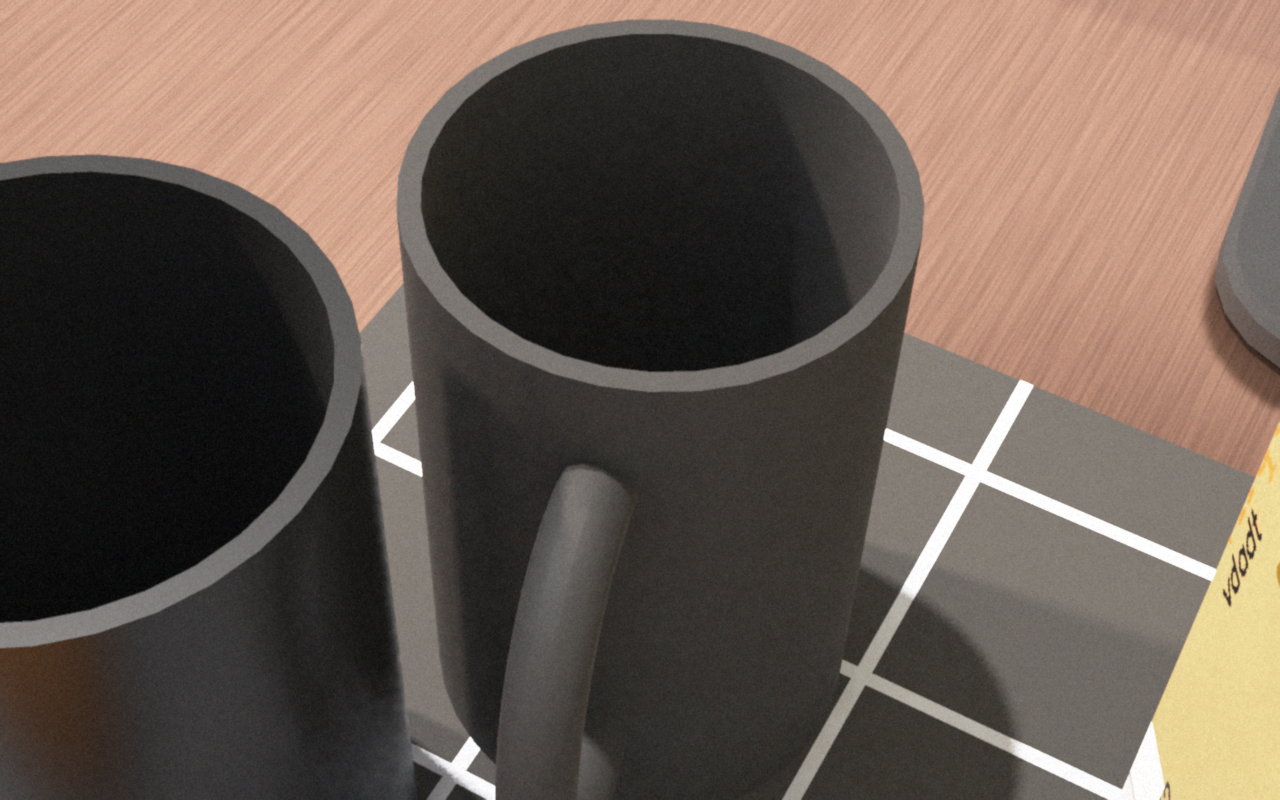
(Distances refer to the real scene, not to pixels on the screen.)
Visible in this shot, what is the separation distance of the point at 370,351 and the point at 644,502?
0.133 metres

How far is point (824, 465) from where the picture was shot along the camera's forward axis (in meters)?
0.255

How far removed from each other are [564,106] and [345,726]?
0.090 meters

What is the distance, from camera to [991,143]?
0.410 m

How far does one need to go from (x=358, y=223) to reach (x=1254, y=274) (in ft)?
0.557

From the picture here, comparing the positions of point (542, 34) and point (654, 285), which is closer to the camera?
point (654, 285)

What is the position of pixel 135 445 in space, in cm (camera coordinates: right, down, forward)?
(-7.1, 0.6, 28.3)

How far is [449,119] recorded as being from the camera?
0.260 m

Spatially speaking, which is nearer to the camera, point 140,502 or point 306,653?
point 306,653

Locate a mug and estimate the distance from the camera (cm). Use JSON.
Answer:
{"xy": [708, 476], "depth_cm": 24.5}

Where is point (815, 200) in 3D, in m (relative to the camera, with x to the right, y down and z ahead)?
(0.025, -0.028, 0.282)

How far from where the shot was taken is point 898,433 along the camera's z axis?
36.0cm

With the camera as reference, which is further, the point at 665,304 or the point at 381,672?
the point at 665,304

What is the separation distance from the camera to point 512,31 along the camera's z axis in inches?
16.86

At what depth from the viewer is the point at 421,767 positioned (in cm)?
31.5

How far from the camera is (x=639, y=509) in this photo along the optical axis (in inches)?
9.80

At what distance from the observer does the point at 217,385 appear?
0.271m

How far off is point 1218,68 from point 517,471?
0.236 meters
